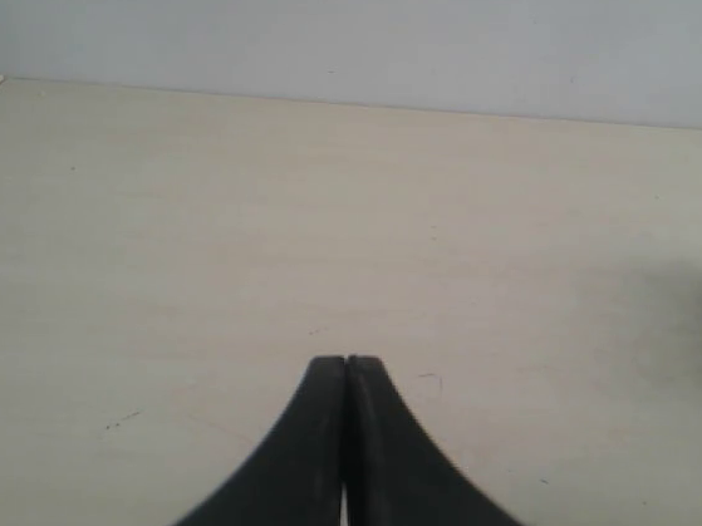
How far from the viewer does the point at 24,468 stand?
29.5 cm

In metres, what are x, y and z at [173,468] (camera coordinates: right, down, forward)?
(-0.084, 0.098, 0.300)

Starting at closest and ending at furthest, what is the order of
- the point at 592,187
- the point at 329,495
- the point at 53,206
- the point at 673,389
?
the point at 329,495 < the point at 673,389 < the point at 53,206 < the point at 592,187

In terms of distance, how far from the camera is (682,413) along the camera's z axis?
35.0cm

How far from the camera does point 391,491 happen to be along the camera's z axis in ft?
0.243

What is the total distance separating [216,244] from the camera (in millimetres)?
440

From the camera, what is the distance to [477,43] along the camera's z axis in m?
0.600

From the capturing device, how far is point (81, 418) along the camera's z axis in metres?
0.319

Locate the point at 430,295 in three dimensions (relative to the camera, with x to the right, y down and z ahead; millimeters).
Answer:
(53, 22, 413)

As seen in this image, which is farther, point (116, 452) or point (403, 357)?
point (403, 357)

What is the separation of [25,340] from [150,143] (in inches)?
9.71

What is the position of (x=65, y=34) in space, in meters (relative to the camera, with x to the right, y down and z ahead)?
(-0.278, -0.223, 0.598)

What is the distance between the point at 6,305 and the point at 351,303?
210 millimetres

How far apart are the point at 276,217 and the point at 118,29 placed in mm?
282

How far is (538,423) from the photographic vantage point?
13.25 inches

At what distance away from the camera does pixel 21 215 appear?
1.483ft

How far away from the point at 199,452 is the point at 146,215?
8.53 inches

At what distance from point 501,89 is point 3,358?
20.00 inches

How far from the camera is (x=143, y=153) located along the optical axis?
53.6 centimetres

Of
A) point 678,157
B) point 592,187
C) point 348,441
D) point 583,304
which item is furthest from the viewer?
point 678,157

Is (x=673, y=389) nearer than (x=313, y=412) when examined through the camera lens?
No

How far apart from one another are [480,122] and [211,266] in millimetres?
350

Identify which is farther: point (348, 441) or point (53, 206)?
point (53, 206)
